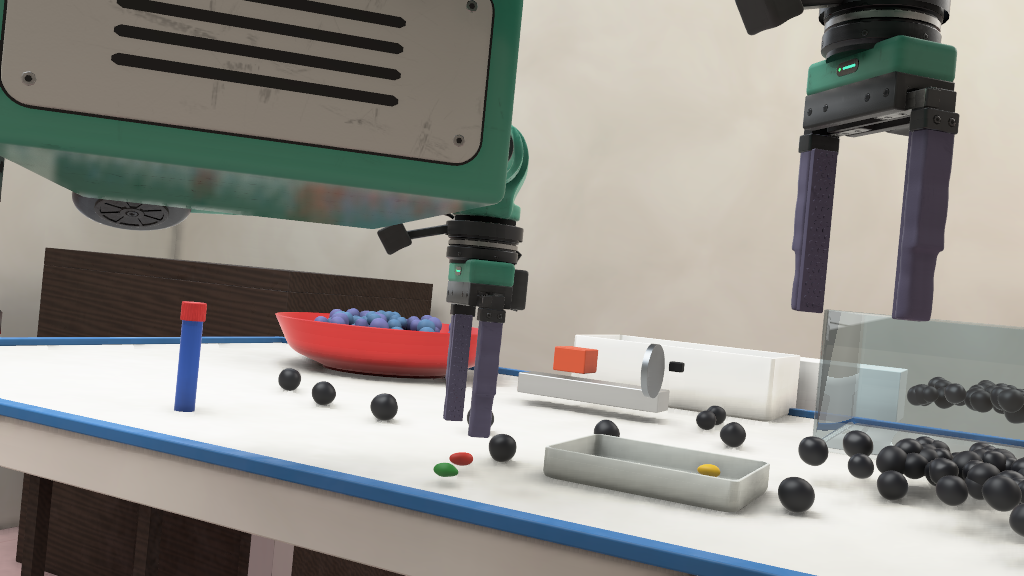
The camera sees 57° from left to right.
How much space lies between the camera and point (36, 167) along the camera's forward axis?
328 mm

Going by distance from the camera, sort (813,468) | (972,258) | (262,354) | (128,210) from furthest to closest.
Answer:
(972,258), (262,354), (813,468), (128,210)

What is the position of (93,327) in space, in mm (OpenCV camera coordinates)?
(-1145, 108, 2570)

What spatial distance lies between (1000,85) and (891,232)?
0.423 metres

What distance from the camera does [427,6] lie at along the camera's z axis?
0.288 m

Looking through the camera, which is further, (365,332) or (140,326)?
(140,326)

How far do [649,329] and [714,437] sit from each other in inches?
55.45

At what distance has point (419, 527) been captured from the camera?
0.688 meters

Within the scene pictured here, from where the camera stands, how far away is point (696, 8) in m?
2.604

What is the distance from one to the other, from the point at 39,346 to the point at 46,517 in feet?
2.693

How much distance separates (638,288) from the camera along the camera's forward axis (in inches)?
104.15

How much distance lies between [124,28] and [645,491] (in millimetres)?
639

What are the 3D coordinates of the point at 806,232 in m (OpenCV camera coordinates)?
(0.180, -0.034, 0.574)

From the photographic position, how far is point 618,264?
2676 mm

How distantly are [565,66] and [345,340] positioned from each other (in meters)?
1.532

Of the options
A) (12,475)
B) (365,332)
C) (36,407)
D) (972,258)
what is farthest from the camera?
(12,475)

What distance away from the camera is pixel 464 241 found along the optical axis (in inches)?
32.05

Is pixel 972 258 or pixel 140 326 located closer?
pixel 972 258

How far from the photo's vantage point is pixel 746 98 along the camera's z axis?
252.9cm

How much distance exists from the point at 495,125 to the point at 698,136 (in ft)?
7.789

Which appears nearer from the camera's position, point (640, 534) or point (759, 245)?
point (640, 534)

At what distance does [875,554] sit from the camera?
686 mm

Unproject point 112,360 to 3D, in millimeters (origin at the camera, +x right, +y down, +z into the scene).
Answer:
(-616, 112, 1447)
